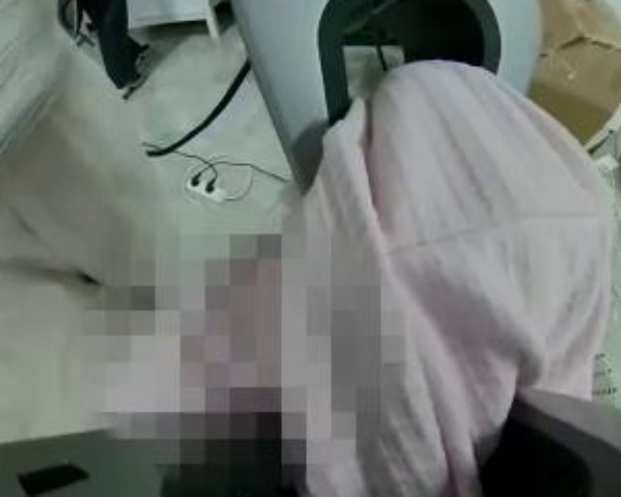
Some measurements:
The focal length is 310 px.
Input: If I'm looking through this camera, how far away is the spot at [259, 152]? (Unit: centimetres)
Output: 139.1 cm, roughly.
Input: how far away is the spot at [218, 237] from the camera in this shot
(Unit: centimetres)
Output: 121.0 cm or so.
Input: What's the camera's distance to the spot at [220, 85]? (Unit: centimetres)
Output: Close to 170.5 cm.
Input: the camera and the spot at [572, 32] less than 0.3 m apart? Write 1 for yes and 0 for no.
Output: 0
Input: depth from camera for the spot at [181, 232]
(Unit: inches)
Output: The spot at [181, 232] sits about 49.2 in away.
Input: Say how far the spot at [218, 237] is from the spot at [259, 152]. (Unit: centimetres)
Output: Estimated: 43.6 cm.
